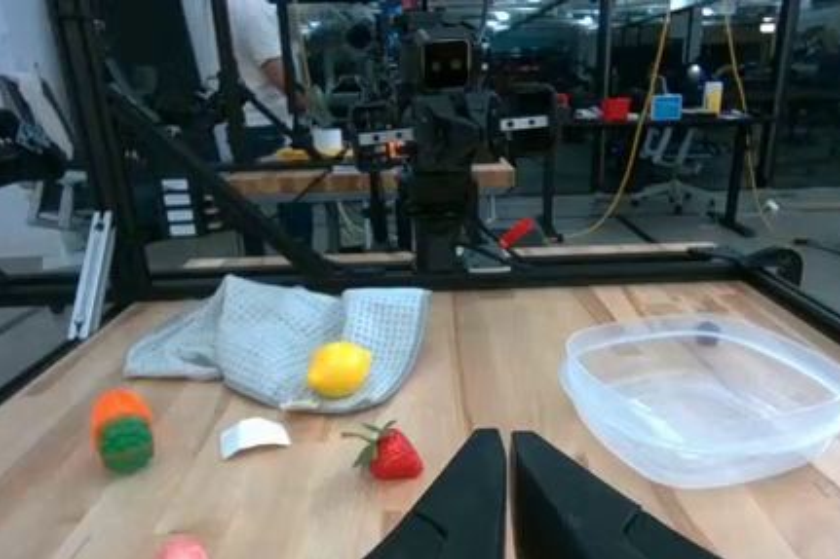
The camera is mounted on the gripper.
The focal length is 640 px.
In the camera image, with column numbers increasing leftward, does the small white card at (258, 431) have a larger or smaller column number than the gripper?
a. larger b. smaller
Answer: a
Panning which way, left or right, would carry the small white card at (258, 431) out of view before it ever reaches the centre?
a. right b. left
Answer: a
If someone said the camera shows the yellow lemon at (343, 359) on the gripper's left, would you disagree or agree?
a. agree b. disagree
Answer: a
